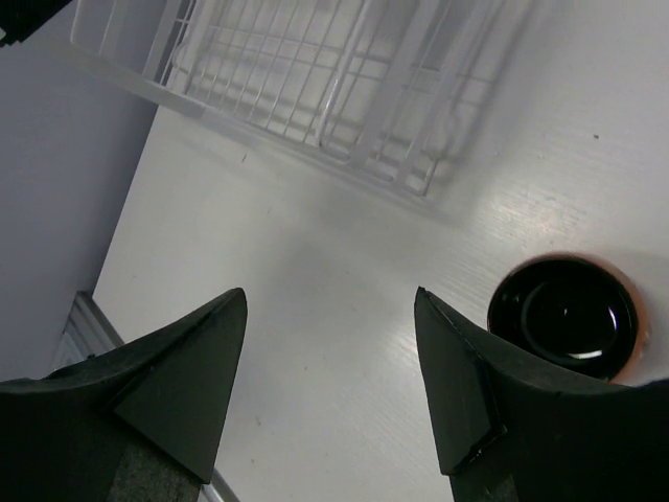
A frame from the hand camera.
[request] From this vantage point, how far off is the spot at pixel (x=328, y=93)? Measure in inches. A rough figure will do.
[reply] 16in
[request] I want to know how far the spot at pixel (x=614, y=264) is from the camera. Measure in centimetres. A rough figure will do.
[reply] 25cm
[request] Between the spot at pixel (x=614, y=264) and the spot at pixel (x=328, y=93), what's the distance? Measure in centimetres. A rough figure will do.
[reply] 29cm
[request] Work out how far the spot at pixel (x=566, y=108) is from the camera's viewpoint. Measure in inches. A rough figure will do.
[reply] 11in
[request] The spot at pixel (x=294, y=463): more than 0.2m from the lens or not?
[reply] yes
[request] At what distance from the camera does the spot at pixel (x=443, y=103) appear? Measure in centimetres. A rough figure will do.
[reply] 33cm
